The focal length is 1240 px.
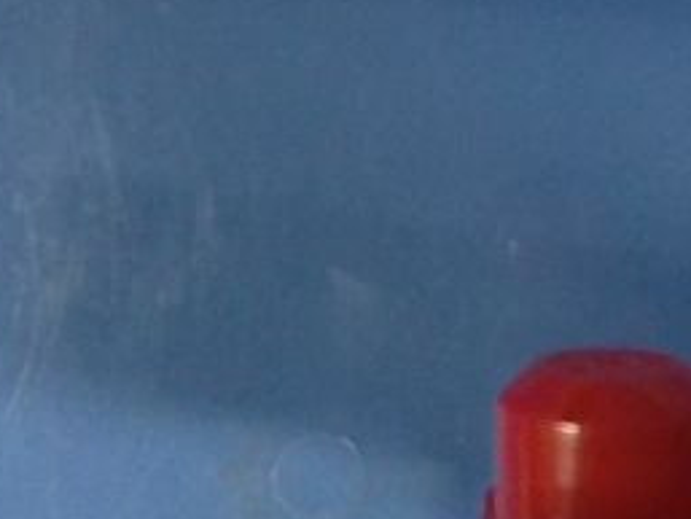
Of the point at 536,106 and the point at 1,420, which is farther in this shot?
the point at 1,420

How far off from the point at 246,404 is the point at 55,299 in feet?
0.12

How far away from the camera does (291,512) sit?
0.723 ft

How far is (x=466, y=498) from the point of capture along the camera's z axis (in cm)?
21.6

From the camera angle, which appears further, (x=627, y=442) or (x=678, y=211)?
(x=678, y=211)

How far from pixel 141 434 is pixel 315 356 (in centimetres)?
3.3

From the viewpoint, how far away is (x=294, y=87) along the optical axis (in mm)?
208

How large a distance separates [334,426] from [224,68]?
63 mm

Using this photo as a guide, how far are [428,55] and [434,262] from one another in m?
0.04

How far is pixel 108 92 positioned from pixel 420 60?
0.170 ft

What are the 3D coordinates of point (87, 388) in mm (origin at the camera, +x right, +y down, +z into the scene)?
(-43, 22, 221)

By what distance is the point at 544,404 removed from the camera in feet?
0.51

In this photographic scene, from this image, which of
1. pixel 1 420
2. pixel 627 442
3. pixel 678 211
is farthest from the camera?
pixel 1 420

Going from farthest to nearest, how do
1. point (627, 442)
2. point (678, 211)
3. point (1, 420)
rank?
point (1, 420) → point (678, 211) → point (627, 442)

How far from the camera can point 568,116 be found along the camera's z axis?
7.97 inches

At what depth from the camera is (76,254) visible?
217 mm

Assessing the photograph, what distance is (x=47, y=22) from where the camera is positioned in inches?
8.32

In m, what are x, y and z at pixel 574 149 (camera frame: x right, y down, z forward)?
(0.038, -0.018, 0.203)

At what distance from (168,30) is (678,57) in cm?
8.4

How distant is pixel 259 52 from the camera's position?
0.21 metres

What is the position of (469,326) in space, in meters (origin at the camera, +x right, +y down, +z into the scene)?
(0.021, 0.011, 0.211)

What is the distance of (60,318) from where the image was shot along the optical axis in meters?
0.22
